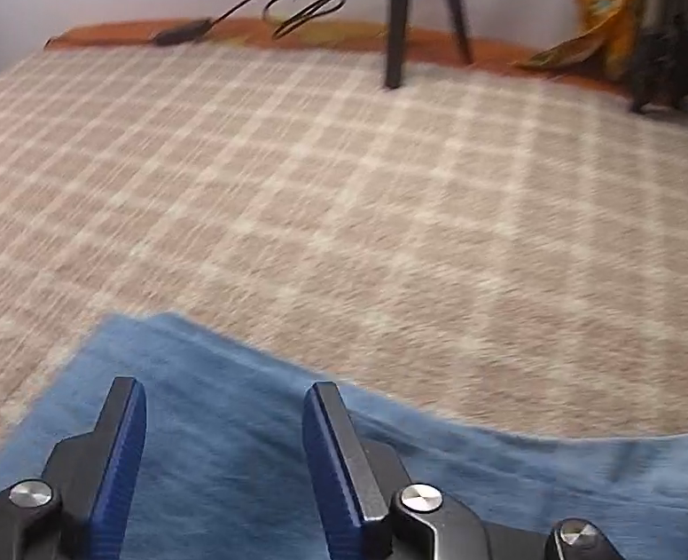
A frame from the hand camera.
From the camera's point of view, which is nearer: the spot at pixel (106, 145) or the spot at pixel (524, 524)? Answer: the spot at pixel (524, 524)
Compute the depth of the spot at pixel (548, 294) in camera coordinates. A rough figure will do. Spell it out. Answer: twenty-six centimetres
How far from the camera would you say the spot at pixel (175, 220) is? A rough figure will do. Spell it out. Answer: thirty-one centimetres
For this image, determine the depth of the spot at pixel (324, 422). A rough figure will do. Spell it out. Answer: ten centimetres
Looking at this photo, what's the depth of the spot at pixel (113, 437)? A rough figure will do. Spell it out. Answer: nine centimetres
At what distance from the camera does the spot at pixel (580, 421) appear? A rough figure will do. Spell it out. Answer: twenty-one centimetres
